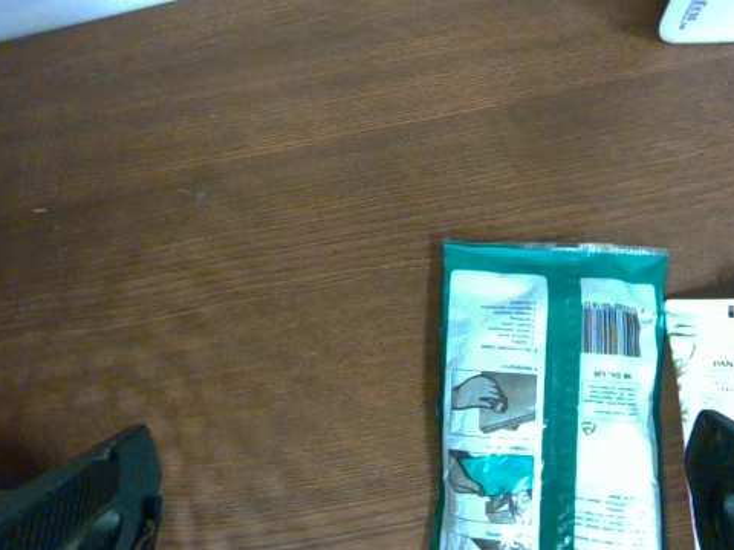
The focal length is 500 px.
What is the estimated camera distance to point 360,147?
0.362 metres

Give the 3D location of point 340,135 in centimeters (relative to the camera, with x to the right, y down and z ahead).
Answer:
(-1.9, -10.2, 36.6)

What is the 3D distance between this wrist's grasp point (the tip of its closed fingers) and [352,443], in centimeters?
24.0

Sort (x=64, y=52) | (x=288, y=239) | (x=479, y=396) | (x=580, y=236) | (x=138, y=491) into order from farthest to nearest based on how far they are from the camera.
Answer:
1. (x=64, y=52)
2. (x=288, y=239)
3. (x=580, y=236)
4. (x=479, y=396)
5. (x=138, y=491)

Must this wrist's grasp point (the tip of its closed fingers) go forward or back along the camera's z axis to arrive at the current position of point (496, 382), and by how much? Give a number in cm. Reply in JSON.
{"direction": "forward", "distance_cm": 20.1}

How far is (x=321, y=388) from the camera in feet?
1.092

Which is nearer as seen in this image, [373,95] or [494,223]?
[494,223]

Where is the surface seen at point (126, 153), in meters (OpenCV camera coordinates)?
(-0.183, -0.093, 0.395)

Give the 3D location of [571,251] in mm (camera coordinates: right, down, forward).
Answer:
(132, -15, 311)

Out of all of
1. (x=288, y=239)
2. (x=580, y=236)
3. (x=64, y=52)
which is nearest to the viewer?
(x=580, y=236)

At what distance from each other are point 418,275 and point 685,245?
0.177 m

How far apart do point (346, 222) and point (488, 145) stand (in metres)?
0.114

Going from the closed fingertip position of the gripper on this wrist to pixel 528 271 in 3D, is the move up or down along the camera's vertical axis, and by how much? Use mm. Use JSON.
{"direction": "up", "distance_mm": 36}

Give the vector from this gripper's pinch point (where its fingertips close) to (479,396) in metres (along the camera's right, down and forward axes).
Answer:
(0.061, 0.040, 0.201)

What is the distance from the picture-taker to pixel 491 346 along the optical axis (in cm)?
30.0

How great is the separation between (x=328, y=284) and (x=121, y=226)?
16.5 centimetres

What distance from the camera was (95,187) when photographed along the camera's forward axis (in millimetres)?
394

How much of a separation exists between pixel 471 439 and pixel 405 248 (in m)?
0.131

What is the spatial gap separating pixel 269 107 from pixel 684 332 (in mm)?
324

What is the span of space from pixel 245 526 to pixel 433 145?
28.5 centimetres

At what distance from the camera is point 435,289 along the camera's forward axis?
0.332m

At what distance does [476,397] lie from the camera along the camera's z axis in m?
0.296

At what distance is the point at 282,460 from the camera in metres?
0.329

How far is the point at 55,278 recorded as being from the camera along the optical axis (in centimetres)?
38.4

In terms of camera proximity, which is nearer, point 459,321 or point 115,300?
point 459,321

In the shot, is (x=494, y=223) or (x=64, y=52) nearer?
(x=494, y=223)

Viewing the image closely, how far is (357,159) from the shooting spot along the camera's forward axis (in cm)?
36.0
